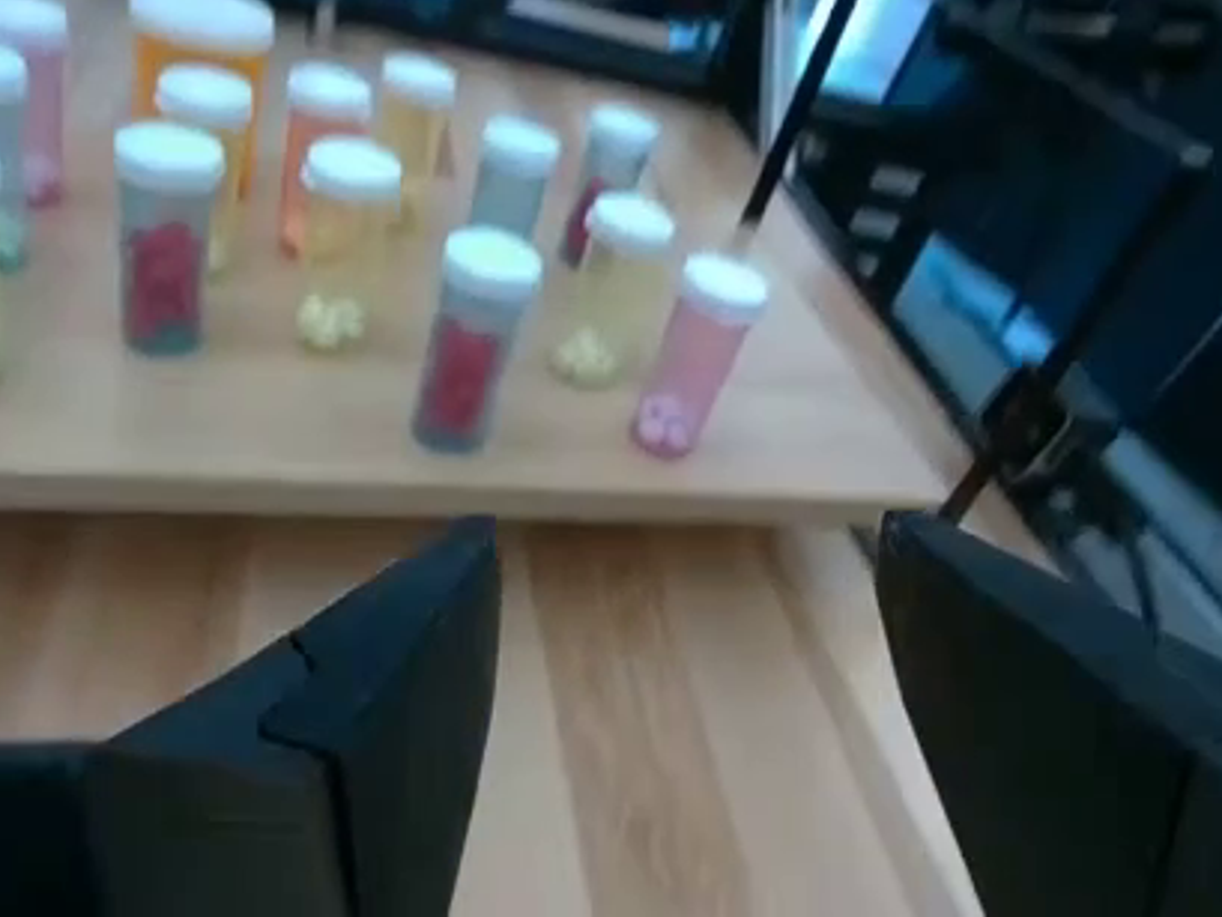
<question>To slip past the small round bottle at pixel column 348, row 183 without contact, should the gripper travel along the left or right part of the frame?</question>
<answer>right</answer>
<question>Is the small round bottle at pixel column 348, row 183 less or more of a hazard to an arm working on the right side of the view than to one on the left?</question>
<answer>less</answer>
<question>Would someone who claims the white bottle cap at pixel column 168, row 156 lies left of the image centre be mistaken?</question>
<answer>no</answer>
